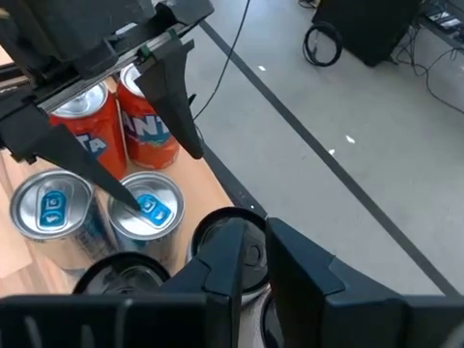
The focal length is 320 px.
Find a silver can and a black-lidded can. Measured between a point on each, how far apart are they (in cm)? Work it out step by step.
Silver can: pixel (57, 218), depth: about 20.0 cm
Black-lidded can: pixel (128, 274), depth: about 17.3 cm
Gap across the image: about 6.0 cm
Depth gap = 20.0 - 17.3 = 2.7 cm
Total distance = sqrt(gap across the image^2 + depth gap^2) = sqrt(6.0^2 + 2.7^2) = 6.6 cm
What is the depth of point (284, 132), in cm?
179.2
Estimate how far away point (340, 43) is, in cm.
202.1
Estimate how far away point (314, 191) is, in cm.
161.8
